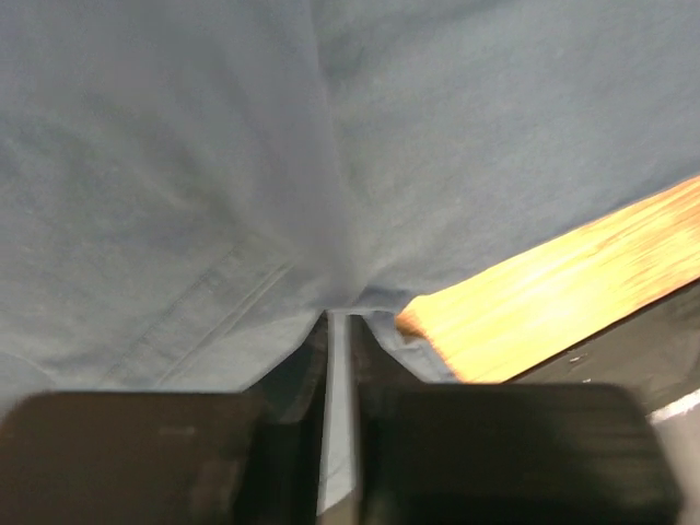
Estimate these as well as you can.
Q: So which is further, point (276, 59) or point (216, 206)?
A: point (216, 206)
Q: Estimate the distance from the camera to the blue-grey cloth seen at (220, 164).
A: roughly 16.2 centimeters
Q: Point (91, 368) or point (276, 152): which one is nearer the camera?
A: point (276, 152)
Q: ok so point (505, 218) and point (181, 230), which one is further away from the camera in this shot
A: point (505, 218)
Q: is the camera less than 40 centimeters away from point (477, 152)
A: yes
Q: From point (216, 206), how far is the blue-grey cloth seen at (220, 164)?
A: roughly 1.8 centimeters
